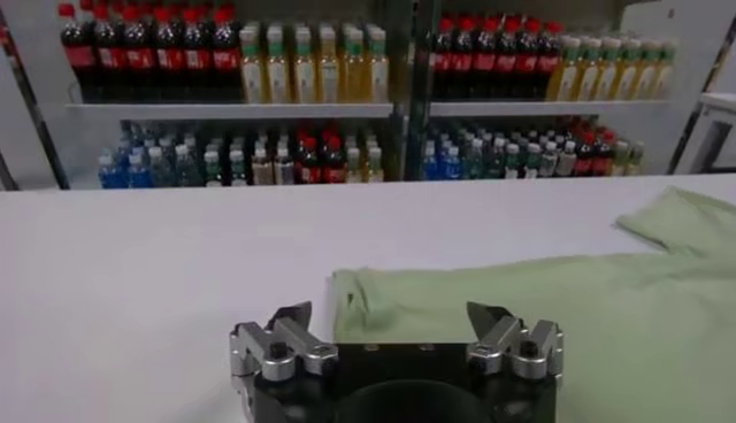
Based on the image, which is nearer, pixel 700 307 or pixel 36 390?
pixel 36 390

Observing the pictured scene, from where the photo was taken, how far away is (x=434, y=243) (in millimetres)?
379

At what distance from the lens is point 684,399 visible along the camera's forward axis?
0.24m

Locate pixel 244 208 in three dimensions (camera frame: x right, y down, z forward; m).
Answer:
(-0.136, -0.010, 0.416)

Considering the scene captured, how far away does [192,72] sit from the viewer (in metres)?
1.04

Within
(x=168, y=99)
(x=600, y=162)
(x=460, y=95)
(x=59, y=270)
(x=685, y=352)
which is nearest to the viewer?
(x=685, y=352)

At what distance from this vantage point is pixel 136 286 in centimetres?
30.4

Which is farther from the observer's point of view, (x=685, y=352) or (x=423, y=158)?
(x=423, y=158)

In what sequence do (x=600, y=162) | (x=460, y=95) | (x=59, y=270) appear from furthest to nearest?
(x=600, y=162) → (x=460, y=95) → (x=59, y=270)

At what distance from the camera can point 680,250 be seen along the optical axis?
0.39 metres

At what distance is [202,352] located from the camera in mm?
254

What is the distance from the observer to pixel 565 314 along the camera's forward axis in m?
0.30

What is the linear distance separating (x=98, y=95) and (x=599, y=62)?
4.968ft

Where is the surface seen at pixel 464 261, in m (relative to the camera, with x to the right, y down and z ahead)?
(0.090, 0.041, 0.355)

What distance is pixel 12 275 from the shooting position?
308 millimetres

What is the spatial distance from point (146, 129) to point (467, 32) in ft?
3.58

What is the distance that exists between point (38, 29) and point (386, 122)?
94.7 centimetres

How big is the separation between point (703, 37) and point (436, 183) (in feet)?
4.27

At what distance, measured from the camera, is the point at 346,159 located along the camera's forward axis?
123.4 centimetres

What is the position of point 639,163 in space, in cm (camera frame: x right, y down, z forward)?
(101.6, -20.1, 140.6)

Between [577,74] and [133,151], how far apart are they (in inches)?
55.75

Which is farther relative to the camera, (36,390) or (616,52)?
(616,52)

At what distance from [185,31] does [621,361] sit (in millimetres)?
1149
